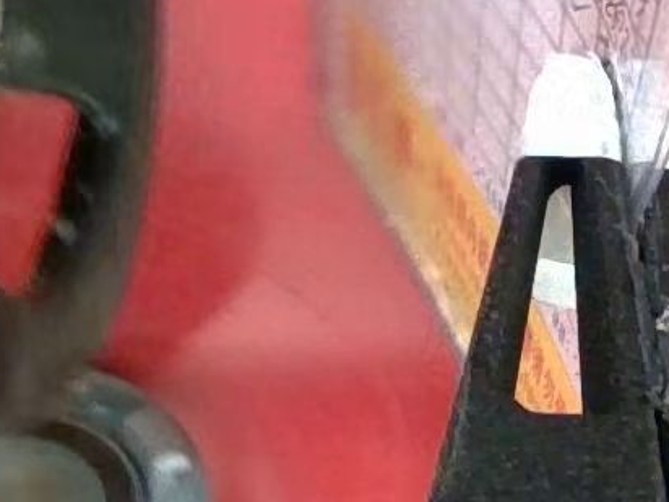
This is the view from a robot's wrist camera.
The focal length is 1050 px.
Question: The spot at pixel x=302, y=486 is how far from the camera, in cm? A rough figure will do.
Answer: 41

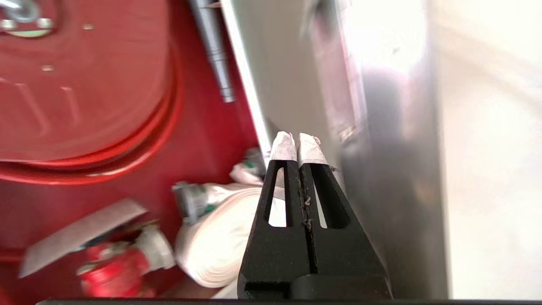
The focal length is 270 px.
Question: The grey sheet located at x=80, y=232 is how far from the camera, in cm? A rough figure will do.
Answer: 51

